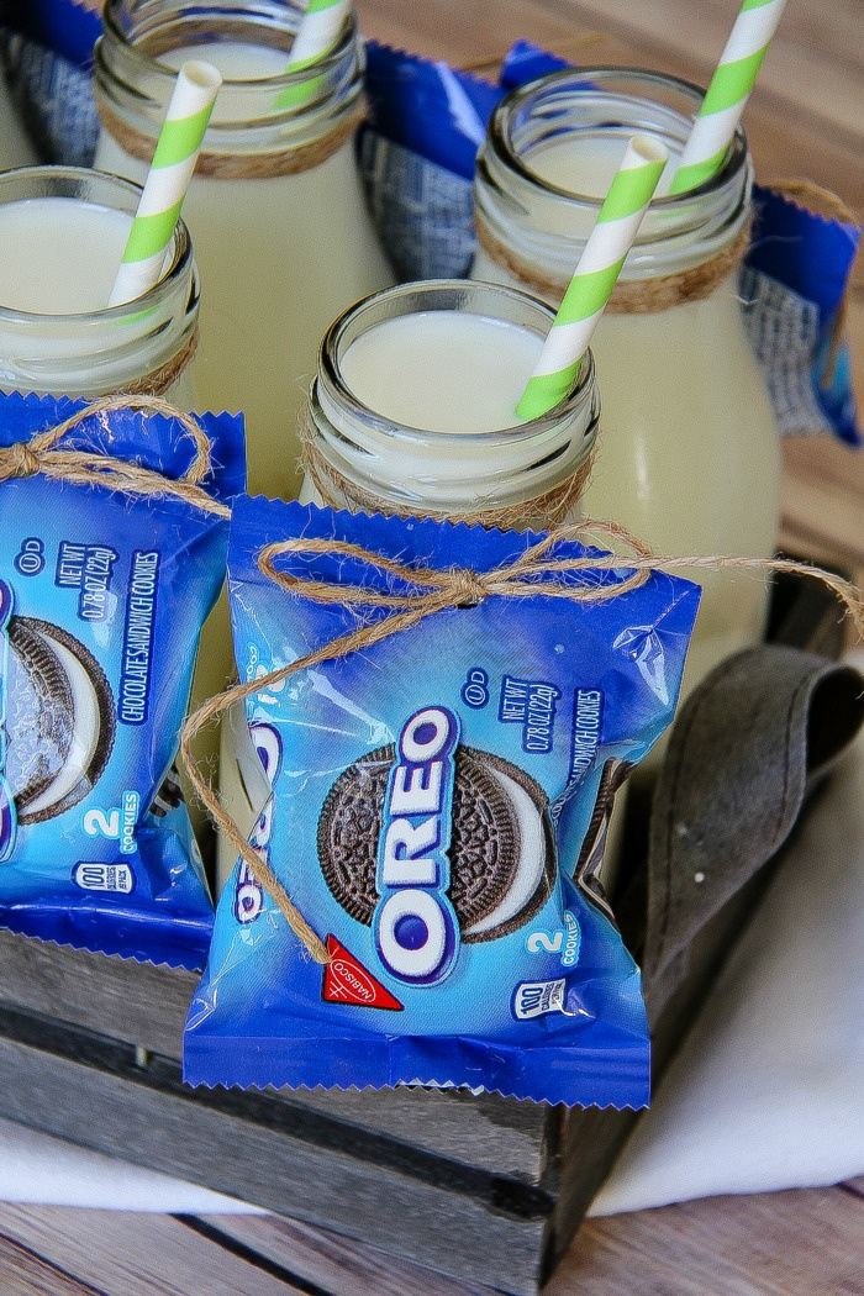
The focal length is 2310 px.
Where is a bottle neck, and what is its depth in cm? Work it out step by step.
Position in the image: (446, 459)
Opposite edges: (309, 399), (588, 459)
Size in the image = sqrt((588 - 309)^2 + (459 - 399)^2) = 285 px
Actual size ≈ 5.0 cm
Distance from the camera = focal length * actual size / size in the image = 2310 * 5.0 / 285 = 40.5 cm
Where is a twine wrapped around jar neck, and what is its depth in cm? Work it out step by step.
Position in the image: (407, 509)
Opposite edges: (304, 469), (570, 511)
Size in the image = sqrt((570 - 304)^2 + (511 - 469)^2) = 269 px
Actual size ≈ 4.8 cm
Distance from the camera = focal length * actual size / size in the image = 2310 * 4.8 / 269 = 41.2 cm
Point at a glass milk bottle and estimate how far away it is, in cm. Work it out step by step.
Position in the image: (648, 327)
Opposite edges: (565, 73), (752, 638)
Size in the image = sqrt((752 - 565)^2 + (638 - 73)^2) = 595 px
Actual size ≈ 12.2 cm
Distance from the camera = focal length * actual size / size in the image = 2310 * 12.2 / 595 = 47.4 cm
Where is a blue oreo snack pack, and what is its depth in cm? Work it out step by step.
Position in the image: (433, 809)
Opposite edges: (407, 1079), (459, 523)
Size in the image = sqrt((459 - 407)^2 + (1079 - 523)^2) = 558 px
Actual size ≈ 9.8 cm
Distance from the camera = focal length * actual size / size in the image = 2310 * 9.8 / 558 = 40.6 cm
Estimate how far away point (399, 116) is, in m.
0.525
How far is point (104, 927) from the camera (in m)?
0.441
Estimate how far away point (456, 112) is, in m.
0.516
